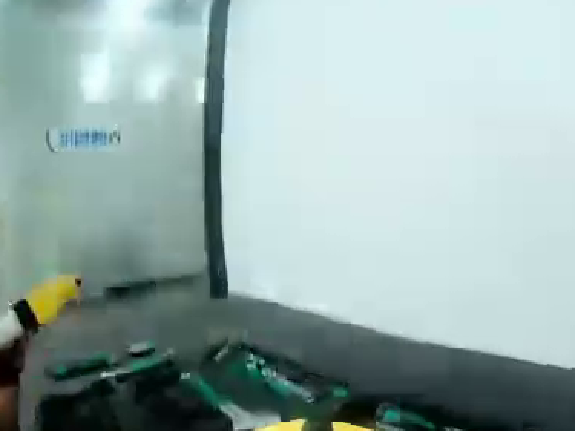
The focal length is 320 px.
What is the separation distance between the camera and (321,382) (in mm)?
384

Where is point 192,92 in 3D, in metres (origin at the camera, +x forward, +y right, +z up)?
(1.065, -0.341, 0.444)

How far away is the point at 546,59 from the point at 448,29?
0.200 meters

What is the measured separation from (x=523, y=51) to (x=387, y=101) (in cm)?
30.1

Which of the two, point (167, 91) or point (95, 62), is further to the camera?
point (167, 91)

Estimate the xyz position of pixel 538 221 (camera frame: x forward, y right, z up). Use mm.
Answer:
(409, 401, 9)

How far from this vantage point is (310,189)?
79.8cm

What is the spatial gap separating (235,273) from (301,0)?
2.950ft

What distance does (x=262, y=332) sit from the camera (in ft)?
2.155

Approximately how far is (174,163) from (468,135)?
34.44 inches

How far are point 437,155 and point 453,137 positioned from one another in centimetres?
4.7

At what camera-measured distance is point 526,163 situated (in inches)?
16.61

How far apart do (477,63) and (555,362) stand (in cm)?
54.9

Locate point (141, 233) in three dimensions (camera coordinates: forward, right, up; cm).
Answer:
(95.9, -46.4, -4.3)

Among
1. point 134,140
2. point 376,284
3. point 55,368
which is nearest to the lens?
point 55,368

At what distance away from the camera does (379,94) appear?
0.636 m

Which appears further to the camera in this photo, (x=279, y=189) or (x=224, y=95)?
(x=224, y=95)

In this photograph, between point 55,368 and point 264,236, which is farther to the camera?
point 264,236

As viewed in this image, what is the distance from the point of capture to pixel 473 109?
19.23 inches

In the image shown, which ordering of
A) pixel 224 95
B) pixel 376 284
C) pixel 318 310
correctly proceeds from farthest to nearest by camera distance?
pixel 224 95
pixel 318 310
pixel 376 284

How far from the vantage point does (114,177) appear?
0.894 metres

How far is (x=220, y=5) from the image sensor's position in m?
1.074

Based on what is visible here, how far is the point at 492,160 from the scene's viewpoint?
0.467 metres
